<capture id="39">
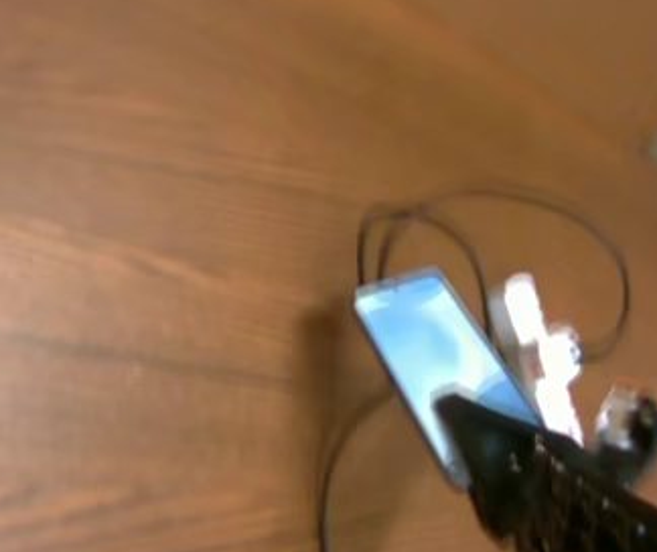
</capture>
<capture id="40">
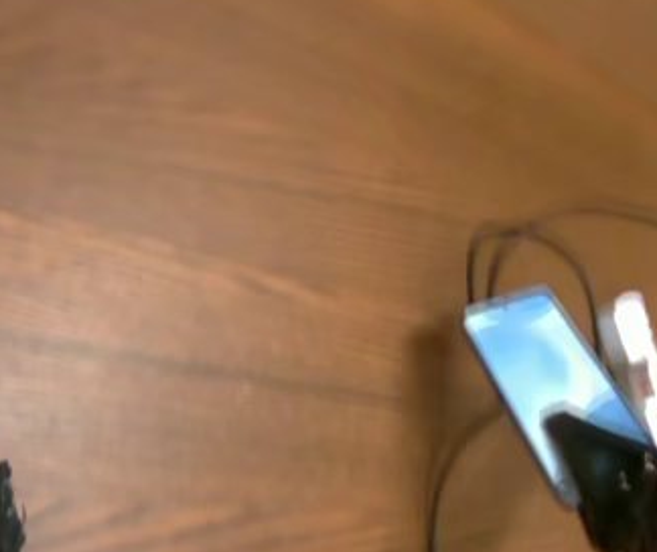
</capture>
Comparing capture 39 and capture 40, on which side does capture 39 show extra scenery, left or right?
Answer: right
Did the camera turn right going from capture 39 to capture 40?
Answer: no
